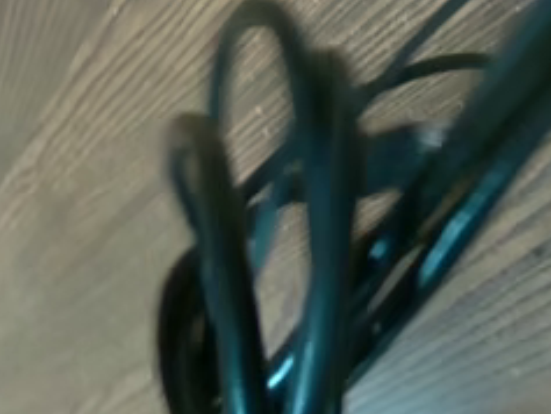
Of the spot at (166, 108) and the spot at (52, 347), the one in front from the camera's view is the spot at (166, 108).
Measured in 3D, the distance from the spot at (438, 305) to the spot at (498, 410) is six centimetres.
The distance between the lens and the spot at (10, 201) is fifty-three centimetres.
